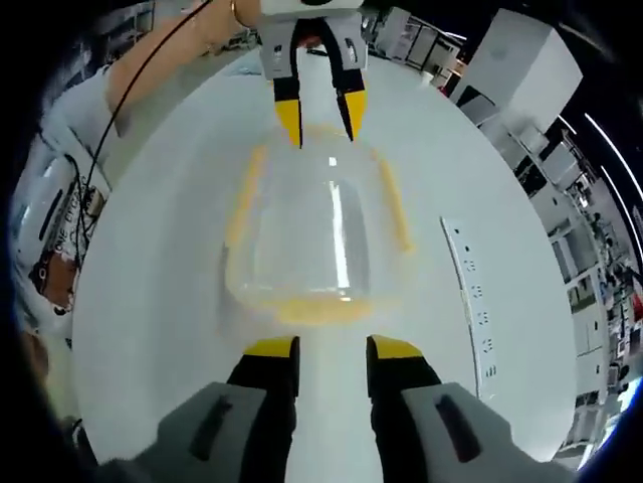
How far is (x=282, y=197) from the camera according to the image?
26.1 cm

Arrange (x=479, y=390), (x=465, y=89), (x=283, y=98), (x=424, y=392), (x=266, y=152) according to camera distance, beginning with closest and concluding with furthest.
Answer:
(x=424, y=392) → (x=283, y=98) → (x=479, y=390) → (x=266, y=152) → (x=465, y=89)

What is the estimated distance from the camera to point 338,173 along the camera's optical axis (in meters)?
0.307

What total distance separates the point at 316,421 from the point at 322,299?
0.126 m

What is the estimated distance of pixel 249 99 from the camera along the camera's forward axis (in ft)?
1.265

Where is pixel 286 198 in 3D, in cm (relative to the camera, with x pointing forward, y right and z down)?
(26.2, -5.7, -5.9)

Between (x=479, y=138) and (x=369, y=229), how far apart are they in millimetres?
842

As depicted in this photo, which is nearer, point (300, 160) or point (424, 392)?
point (424, 392)

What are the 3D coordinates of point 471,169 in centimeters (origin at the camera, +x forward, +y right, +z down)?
(45.6, 37.6, -20.2)

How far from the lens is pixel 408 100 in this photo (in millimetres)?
624

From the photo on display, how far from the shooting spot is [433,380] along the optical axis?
6.2cm

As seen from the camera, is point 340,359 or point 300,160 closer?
point 340,359

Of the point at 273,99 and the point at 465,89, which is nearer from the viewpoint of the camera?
the point at 273,99

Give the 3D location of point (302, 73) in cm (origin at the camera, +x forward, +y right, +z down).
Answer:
(54.1, -9.8, -57.6)

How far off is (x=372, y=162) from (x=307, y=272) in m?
0.229

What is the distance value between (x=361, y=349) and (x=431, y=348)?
0.292 feet

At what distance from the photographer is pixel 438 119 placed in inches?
23.60

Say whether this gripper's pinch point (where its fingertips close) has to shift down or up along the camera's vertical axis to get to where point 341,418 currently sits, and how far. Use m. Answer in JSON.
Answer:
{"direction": "down", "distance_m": 0.110}

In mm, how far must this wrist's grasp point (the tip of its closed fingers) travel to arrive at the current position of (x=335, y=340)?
76

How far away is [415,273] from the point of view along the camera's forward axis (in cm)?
25.2

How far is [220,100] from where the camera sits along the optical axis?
368mm

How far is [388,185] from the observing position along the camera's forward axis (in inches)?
12.60

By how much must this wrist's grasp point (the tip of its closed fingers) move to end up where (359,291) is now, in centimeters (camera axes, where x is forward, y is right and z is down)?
(9.6, 1.8, -0.5)

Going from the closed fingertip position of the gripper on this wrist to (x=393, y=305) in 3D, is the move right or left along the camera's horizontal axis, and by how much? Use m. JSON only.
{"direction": "right", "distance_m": 0.057}

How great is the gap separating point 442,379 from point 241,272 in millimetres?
260

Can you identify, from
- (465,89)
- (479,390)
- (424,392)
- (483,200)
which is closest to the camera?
(424,392)

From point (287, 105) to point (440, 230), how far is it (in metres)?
0.273
